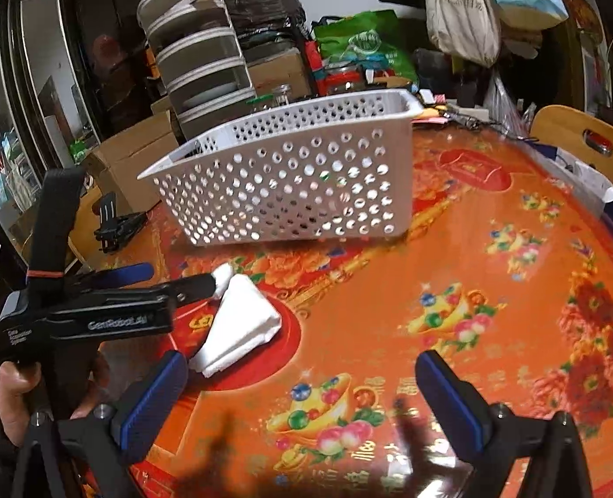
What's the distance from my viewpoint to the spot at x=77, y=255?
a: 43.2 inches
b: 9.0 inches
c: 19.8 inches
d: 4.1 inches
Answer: c
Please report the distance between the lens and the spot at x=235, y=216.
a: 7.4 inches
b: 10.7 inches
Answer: b
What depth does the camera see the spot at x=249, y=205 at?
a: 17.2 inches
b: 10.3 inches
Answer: b
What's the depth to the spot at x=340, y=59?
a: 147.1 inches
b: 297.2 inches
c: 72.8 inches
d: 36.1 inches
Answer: d
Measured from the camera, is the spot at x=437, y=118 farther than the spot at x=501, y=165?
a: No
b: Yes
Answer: b
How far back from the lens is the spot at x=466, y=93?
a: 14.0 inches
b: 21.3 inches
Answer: b
